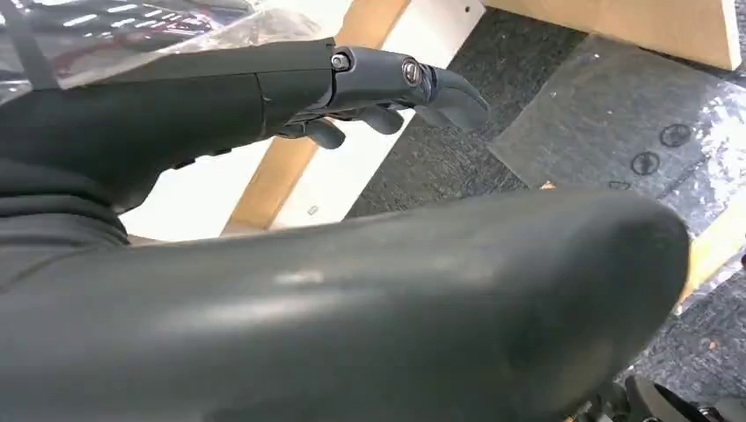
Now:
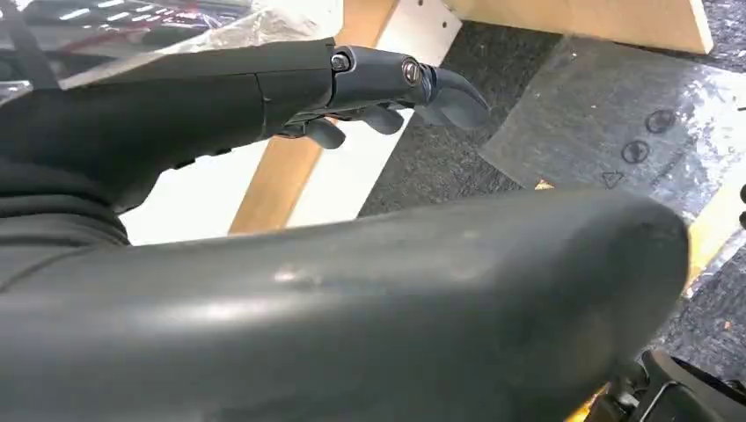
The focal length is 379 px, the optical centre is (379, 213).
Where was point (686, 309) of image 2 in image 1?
[674, 325]
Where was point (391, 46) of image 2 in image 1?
[411, 26]
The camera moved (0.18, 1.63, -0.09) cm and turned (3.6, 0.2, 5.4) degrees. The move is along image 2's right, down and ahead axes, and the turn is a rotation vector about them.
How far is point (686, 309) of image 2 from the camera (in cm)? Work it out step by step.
In image 1: (674, 325)
Lens distortion: small
Corrected for the turn = (674, 325) rotated by (-3.6, -0.2, -5.4) degrees = (688, 322)
Shift in y = 322 - 309 = 13 px
Pixels from centre = 322 - 213 = 109 px
Depth = (focal length * move down - pixels from centre * move ahead) / shift = (379 * 1.63 - 109 * (-0.09)) / 13 = (617.77 - (-9.81)) / 13 = 627.58 / 13 = 48.3 cm
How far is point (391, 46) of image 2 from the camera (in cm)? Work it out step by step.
In image 1: (411, 26)
Lens distortion: small
Corrected for the turn = (411, 26) rotated by (-3.6, -0.2, -5.4) degrees = (393, 53)
Shift in y = 53 - 46 = 7 px, too small to triangulate
Depth by eye ~ 85.7 cm
